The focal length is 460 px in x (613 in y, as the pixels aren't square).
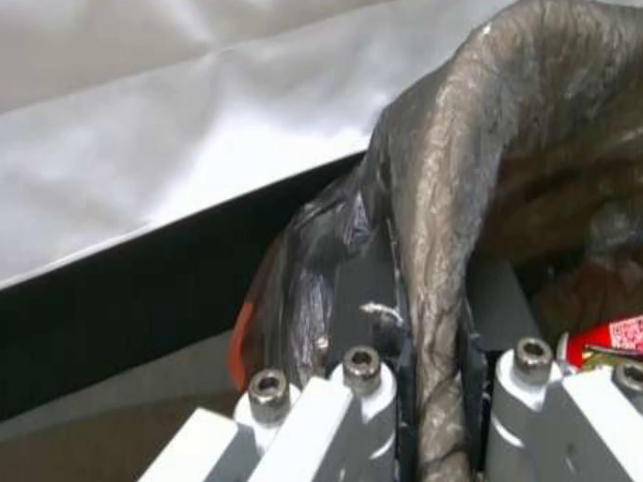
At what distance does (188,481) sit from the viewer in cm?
7.4

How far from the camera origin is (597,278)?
0.211 meters

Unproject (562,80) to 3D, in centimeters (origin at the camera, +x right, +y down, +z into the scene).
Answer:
(8.3, -4.2, 15.1)

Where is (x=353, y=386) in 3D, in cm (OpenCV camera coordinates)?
(0.7, 2.3, 9.4)

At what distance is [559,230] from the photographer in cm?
19.9

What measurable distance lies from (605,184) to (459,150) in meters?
0.118

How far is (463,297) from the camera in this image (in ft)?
0.355

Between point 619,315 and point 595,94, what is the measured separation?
0.322ft

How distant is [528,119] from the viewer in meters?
0.148

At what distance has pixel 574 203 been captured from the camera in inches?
7.65

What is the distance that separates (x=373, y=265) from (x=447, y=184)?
2.5 centimetres

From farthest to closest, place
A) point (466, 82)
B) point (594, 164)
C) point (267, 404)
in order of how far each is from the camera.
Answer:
point (594, 164) → point (466, 82) → point (267, 404)

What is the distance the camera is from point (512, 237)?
0.629 feet

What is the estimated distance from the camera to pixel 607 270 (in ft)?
0.688

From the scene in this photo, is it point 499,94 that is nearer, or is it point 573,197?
point 499,94

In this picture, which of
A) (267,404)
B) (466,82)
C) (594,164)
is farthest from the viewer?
(594,164)

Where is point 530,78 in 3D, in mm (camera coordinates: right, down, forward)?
(68, -40, 143)

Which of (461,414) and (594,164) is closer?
(461,414)

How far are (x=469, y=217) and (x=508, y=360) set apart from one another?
0.031m

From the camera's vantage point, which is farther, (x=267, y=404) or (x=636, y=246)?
(x=636, y=246)

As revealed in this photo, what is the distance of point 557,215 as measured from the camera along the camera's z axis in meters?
0.194

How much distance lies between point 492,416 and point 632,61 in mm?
131

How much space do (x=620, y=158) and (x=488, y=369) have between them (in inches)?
5.47
